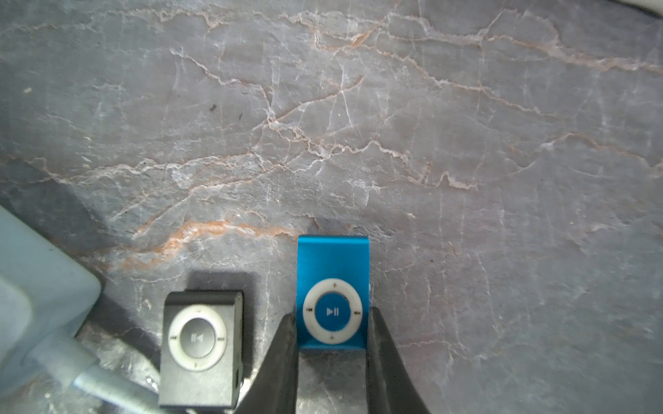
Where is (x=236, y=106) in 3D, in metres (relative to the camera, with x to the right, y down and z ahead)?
(-0.041, -0.040, 0.105)

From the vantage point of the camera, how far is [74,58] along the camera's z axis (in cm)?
10.9

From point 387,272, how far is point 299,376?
52mm

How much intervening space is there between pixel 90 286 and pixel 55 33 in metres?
0.112

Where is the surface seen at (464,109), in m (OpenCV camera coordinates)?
(0.061, -0.038, 0.103)

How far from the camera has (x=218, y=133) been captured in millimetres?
105

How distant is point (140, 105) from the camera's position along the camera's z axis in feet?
0.350

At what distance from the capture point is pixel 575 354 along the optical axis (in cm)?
9.6

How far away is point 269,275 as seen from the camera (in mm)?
101

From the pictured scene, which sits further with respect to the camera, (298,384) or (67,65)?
(67,65)

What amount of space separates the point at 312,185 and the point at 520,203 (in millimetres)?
90

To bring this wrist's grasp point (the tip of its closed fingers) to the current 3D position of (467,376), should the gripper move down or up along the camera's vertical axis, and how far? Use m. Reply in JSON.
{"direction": "down", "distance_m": 0.018}

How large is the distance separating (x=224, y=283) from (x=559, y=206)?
0.148 m

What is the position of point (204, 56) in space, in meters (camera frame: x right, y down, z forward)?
(-0.057, -0.062, 0.107)

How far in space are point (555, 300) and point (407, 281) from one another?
2.43 inches

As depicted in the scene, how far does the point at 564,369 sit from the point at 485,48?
13.2 cm

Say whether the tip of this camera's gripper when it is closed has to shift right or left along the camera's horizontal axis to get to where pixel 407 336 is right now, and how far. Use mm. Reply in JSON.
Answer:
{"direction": "right", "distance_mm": 34}

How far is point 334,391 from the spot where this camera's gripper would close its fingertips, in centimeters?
2.4

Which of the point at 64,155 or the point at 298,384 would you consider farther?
the point at 64,155

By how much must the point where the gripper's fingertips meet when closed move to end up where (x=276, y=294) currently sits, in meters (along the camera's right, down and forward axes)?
(-0.022, -0.013, 0.005)

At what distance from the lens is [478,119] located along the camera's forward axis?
103mm

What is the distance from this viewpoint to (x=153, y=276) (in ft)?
0.334

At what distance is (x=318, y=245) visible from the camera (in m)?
0.090

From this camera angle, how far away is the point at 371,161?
10.3 cm
